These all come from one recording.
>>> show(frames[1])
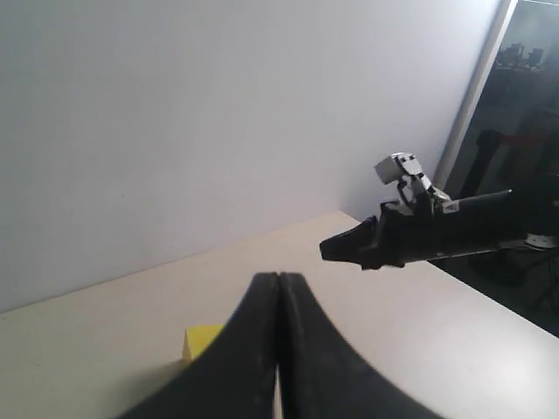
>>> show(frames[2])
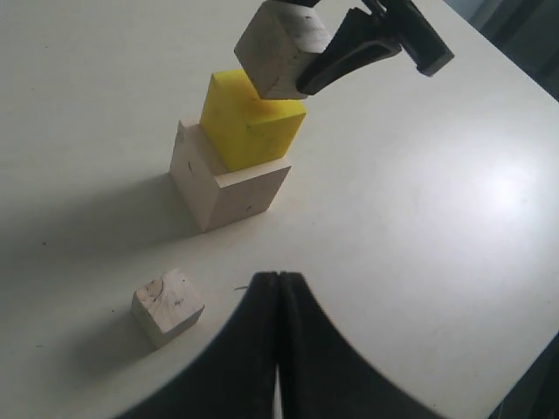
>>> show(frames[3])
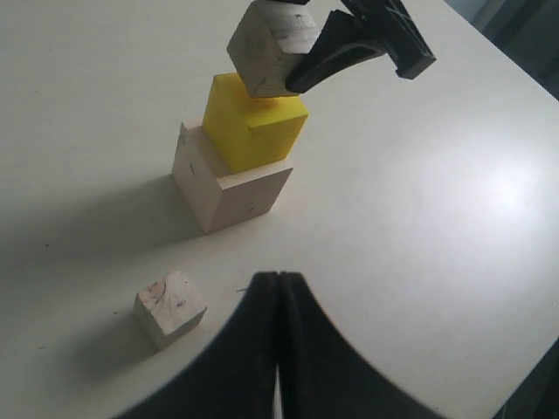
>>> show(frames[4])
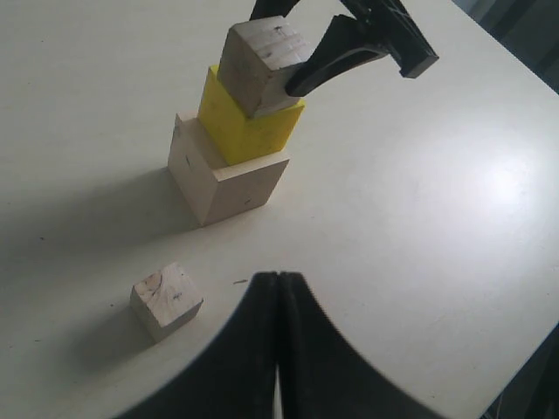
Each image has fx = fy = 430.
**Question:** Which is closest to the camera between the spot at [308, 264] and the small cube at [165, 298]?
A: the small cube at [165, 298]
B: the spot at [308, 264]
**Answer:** A: the small cube at [165, 298]

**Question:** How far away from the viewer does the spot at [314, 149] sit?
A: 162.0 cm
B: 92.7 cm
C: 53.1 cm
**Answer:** C: 53.1 cm

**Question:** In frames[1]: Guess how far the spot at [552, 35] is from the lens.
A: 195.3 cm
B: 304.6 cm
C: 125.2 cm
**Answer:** A: 195.3 cm

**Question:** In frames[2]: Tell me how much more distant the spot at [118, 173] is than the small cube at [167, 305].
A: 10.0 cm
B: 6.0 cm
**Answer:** A: 10.0 cm

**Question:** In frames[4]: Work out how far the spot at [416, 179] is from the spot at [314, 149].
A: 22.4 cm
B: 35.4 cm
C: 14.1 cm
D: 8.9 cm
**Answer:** C: 14.1 cm

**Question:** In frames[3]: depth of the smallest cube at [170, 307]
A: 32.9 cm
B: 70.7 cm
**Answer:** A: 32.9 cm

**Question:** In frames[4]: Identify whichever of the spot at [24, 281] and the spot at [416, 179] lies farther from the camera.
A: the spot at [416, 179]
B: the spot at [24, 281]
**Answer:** A: the spot at [416, 179]

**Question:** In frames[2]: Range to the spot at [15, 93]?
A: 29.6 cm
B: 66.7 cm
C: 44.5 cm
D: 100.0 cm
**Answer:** C: 44.5 cm

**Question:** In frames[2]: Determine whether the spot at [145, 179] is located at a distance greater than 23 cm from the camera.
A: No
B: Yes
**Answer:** B: Yes

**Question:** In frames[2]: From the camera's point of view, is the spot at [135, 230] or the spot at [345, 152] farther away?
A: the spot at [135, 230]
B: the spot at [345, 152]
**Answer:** B: the spot at [345, 152]

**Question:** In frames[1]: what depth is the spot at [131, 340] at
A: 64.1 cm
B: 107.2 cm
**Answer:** A: 64.1 cm

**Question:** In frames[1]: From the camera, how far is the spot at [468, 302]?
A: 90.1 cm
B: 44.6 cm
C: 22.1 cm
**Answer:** A: 90.1 cm

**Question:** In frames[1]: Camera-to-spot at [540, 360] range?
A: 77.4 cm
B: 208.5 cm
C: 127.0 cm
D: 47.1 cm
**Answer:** A: 77.4 cm

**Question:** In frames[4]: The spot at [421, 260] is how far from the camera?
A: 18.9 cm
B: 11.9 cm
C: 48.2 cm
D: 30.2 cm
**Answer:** C: 48.2 cm

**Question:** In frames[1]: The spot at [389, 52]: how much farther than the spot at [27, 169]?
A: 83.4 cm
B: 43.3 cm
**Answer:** B: 43.3 cm

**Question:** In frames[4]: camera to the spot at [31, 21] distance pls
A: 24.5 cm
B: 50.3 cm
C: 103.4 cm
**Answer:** B: 50.3 cm

